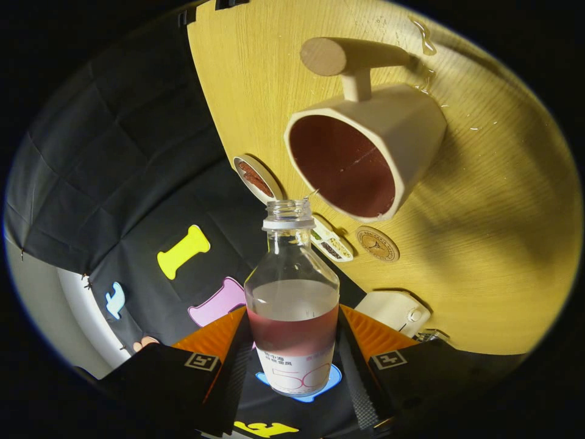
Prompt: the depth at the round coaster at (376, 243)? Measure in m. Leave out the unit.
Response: 0.342

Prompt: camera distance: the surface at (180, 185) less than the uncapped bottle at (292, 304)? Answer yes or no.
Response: no

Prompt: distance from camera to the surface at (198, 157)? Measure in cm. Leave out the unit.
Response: 94.4

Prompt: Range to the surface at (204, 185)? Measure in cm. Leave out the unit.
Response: 96.3

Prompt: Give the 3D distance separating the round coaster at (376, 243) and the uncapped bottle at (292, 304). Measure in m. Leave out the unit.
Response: 0.287

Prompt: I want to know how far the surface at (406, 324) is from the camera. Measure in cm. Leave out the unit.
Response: 31.1

